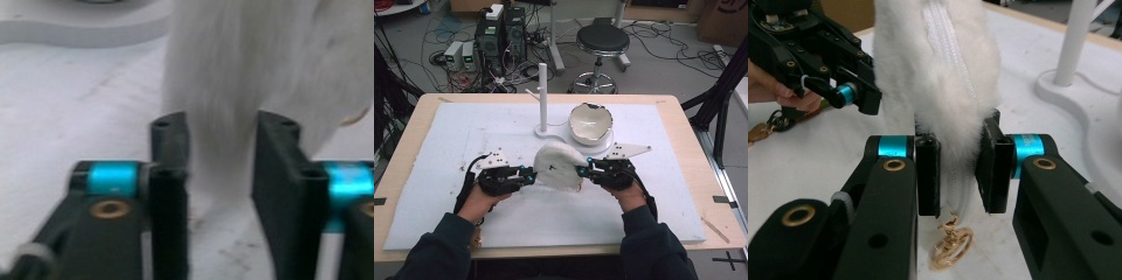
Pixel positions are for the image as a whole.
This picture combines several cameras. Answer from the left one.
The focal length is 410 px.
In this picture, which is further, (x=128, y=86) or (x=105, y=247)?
(x=128, y=86)

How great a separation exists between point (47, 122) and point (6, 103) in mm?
26

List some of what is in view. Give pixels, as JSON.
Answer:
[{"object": "pouch", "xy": [274, 39]}]

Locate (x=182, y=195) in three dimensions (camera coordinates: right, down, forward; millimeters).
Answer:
(-1, 11, 82)

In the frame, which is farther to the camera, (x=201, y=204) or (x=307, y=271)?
(x=201, y=204)

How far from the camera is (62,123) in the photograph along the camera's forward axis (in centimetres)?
20.8

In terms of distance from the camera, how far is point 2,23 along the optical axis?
246 mm

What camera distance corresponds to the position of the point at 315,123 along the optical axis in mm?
167

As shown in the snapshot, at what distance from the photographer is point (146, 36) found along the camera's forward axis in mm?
279

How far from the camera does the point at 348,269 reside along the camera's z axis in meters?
0.075

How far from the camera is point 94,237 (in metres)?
0.067

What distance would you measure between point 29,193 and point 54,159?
0.86 inches

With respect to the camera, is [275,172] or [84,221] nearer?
[84,221]

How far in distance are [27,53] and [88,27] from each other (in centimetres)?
4.1

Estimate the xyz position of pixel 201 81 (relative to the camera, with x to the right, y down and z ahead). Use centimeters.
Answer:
(0.4, -1.9, 12.9)

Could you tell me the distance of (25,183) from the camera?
0.177 meters

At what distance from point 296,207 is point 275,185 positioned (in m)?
0.012

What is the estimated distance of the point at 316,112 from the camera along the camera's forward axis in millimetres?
165
